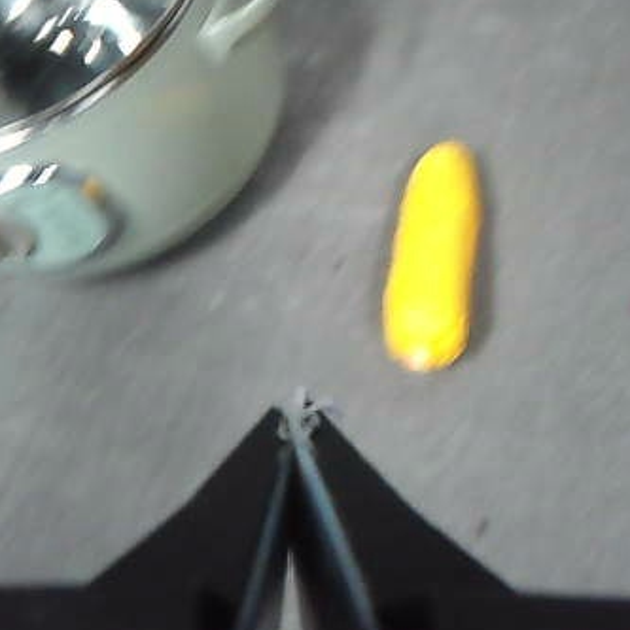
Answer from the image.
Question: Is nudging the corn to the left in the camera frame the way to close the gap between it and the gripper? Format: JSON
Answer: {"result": "yes"}

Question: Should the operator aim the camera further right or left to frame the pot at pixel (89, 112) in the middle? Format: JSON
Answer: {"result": "left"}

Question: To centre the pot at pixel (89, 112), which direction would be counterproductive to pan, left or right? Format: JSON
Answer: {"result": "right"}

